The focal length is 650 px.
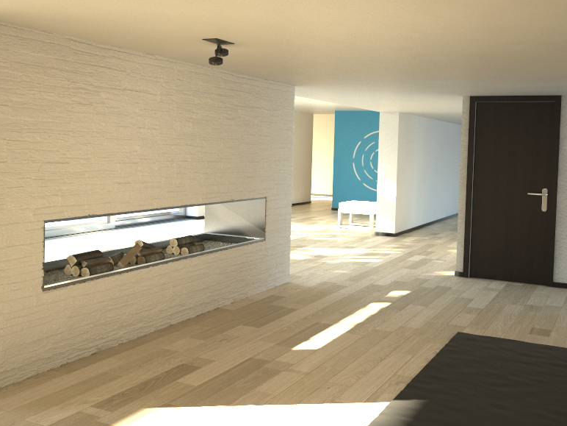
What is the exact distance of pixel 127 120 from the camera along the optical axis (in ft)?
14.2

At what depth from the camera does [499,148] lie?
6766 millimetres

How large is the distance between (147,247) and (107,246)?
3.65 meters

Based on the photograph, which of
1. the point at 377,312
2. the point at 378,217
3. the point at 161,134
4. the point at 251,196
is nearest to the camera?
the point at 161,134

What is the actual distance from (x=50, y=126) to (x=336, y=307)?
9.35 ft

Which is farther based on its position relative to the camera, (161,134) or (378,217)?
(378,217)

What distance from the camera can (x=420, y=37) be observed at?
345cm

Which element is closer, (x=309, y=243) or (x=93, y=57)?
(x=93, y=57)

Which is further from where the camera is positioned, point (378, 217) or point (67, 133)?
point (378, 217)

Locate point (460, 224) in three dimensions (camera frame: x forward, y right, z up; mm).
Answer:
(6999, 1916, -128)

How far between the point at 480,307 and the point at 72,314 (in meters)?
3.40

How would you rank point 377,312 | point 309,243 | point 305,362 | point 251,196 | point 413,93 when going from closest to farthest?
point 305,362
point 377,312
point 251,196
point 413,93
point 309,243

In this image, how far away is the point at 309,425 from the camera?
3.21 m

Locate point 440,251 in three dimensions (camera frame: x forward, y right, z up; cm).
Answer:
(877, 212, -53)

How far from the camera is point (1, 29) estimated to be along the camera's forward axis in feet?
11.3

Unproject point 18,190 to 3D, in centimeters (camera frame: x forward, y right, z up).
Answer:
(363, -144, 12)

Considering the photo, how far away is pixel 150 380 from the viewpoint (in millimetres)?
3786

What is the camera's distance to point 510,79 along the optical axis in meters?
5.23

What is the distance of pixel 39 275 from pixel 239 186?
216 cm

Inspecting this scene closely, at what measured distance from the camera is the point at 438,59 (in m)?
4.21

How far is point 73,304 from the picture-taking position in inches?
160

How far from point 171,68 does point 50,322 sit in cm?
194

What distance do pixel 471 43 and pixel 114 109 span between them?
2262 mm
